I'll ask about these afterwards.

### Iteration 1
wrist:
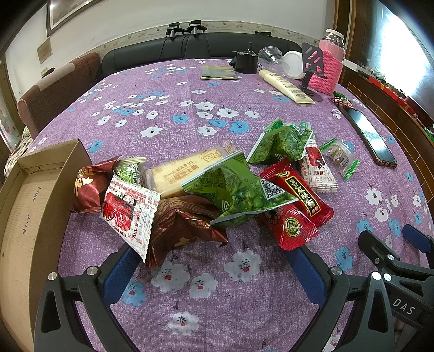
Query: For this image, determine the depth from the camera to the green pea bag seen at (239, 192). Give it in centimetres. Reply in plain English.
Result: Maybe 8.7 cm.
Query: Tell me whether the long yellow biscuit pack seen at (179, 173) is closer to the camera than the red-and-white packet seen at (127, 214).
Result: no

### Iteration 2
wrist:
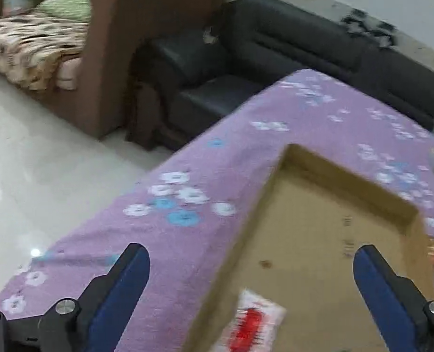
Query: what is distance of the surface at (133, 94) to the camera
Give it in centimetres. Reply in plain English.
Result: 139.1 cm from the camera.
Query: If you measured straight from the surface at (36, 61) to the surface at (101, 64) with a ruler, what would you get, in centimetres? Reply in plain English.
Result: It comes to 53.6 cm.
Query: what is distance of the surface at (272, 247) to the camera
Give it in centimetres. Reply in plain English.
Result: Roughly 26.3 cm from the viewpoint.
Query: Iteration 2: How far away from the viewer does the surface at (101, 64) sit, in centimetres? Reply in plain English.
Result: 114.5 cm.
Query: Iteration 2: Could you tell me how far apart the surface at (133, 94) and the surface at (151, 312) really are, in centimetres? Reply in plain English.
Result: The distance is about 136.2 cm.
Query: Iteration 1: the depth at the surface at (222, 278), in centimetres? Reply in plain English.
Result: 9.6 cm or so.
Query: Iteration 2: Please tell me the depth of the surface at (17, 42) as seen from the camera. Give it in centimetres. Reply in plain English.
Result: The depth is 135.4 cm.
